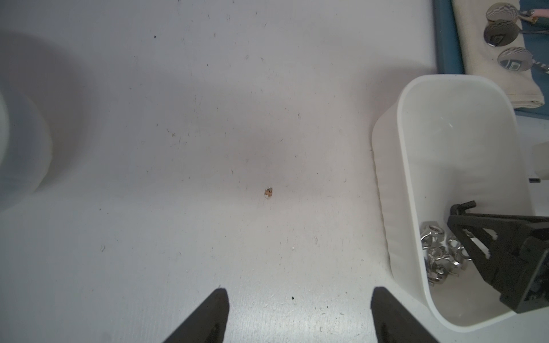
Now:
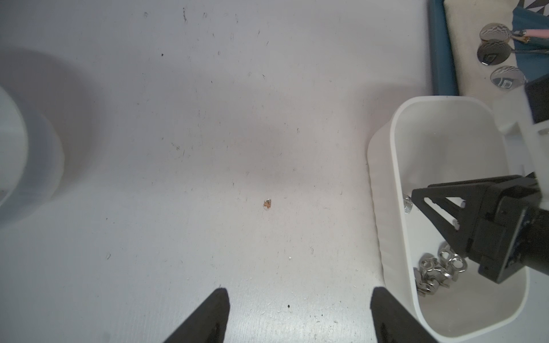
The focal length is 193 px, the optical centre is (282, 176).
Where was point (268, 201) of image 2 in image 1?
[270, 189]
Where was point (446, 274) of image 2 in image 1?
[455, 263]
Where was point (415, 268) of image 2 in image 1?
[425, 258]
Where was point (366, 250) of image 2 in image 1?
[372, 239]
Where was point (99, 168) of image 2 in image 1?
[90, 157]
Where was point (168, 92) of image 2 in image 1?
[161, 76]
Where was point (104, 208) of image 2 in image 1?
[97, 198]
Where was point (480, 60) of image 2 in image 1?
[487, 41]
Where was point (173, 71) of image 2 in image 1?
[166, 54]
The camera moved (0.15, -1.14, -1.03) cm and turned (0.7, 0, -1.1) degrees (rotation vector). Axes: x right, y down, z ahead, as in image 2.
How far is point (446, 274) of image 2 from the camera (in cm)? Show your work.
In image 1: (455, 263)
Lens distortion: small, but non-square pixels can throw off triangulation
Depth by eye ≈ 26.0 cm
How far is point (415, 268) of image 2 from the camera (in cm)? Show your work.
In image 1: (425, 258)
Lens distortion: small, but non-square pixels can throw off triangulation
Depth by eye ≈ 26.1 cm
